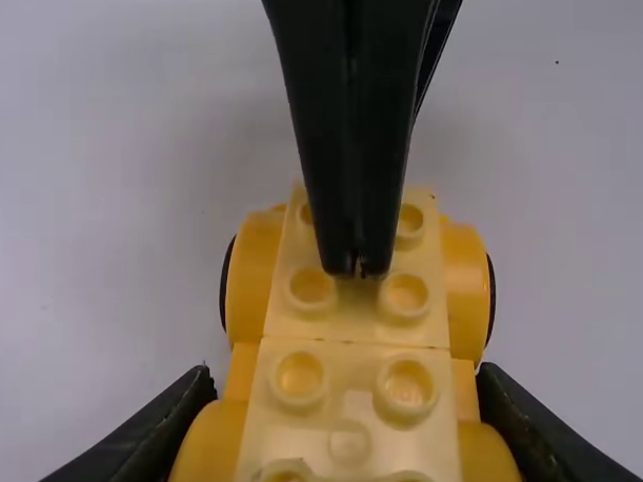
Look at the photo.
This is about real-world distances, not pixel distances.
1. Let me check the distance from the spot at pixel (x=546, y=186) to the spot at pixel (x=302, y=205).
Approximately 4.1 inches.
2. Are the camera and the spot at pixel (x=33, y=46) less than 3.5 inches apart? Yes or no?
No.
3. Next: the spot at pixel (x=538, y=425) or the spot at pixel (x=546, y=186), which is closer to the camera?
The spot at pixel (x=538, y=425).
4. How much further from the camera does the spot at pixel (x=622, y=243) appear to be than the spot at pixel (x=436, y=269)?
Approximately 2.2 inches.
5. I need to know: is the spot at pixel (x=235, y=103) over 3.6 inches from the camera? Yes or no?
Yes.
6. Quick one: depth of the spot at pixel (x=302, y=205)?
Approximately 3.1 inches.
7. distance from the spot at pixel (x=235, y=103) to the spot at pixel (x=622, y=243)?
Approximately 5.9 inches.
